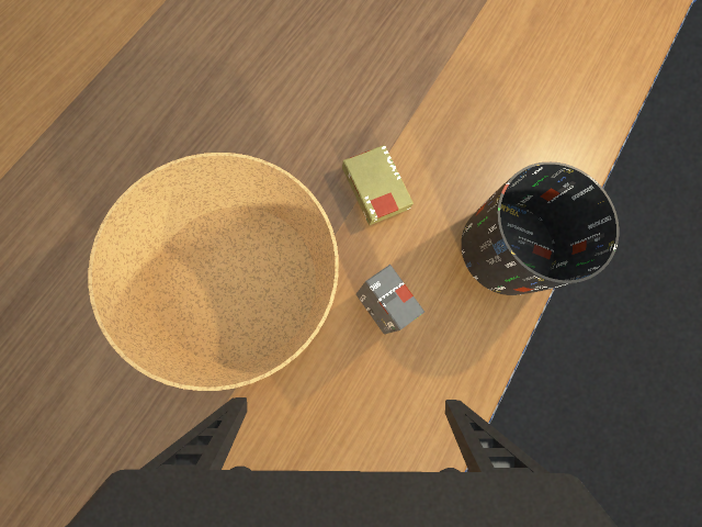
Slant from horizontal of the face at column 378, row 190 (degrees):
0
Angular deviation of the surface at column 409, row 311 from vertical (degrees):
90
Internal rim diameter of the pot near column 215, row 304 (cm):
13.3
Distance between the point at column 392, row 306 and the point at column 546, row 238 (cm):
15.7
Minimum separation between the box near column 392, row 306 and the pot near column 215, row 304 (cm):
1.7
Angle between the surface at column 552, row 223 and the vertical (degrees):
4
